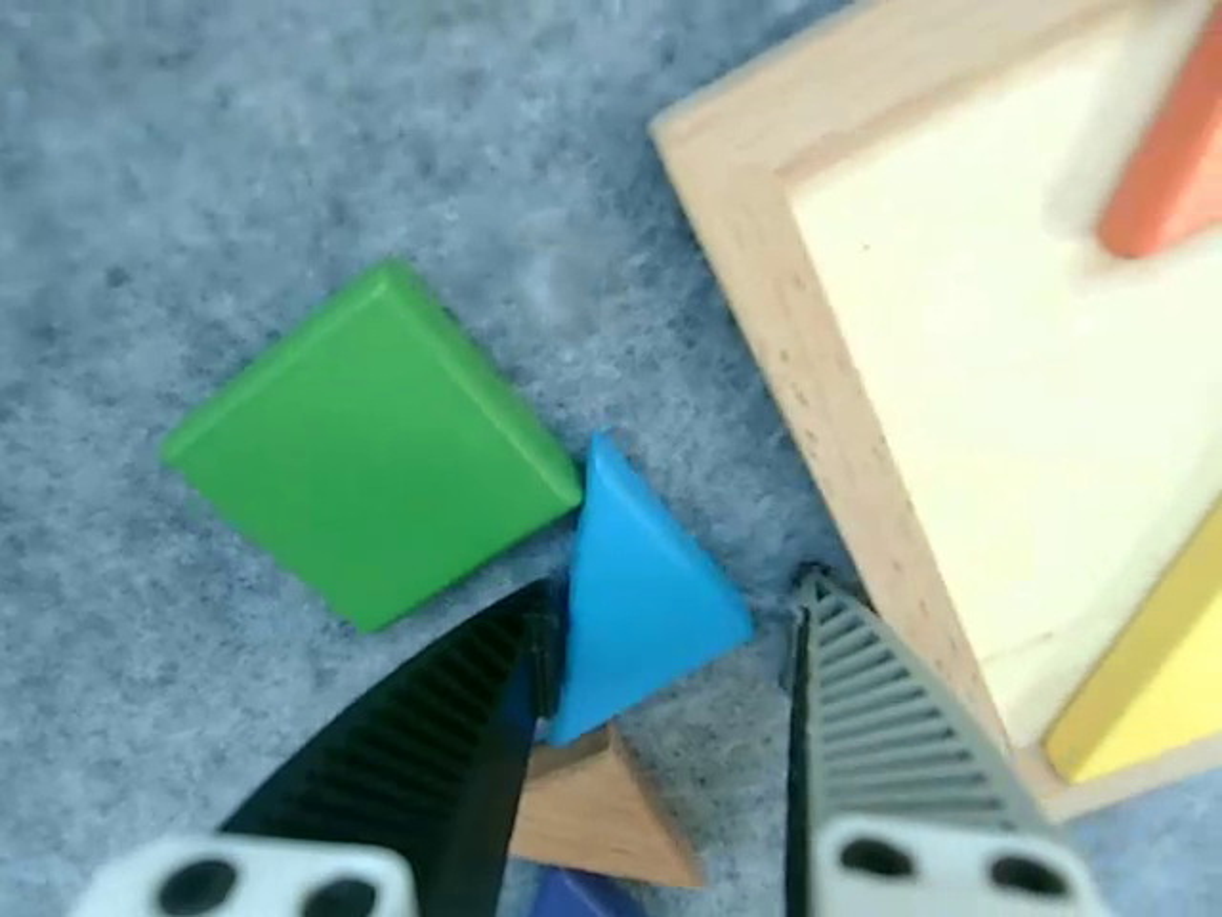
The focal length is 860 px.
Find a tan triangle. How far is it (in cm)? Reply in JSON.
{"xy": [583, 812], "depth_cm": 12.6}
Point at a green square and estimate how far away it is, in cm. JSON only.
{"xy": [373, 449], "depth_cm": 9.5}
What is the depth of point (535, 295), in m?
0.097
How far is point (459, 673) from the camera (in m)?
0.103
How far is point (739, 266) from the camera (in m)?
0.088
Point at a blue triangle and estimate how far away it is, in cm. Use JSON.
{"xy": [640, 612], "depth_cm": 10.9}
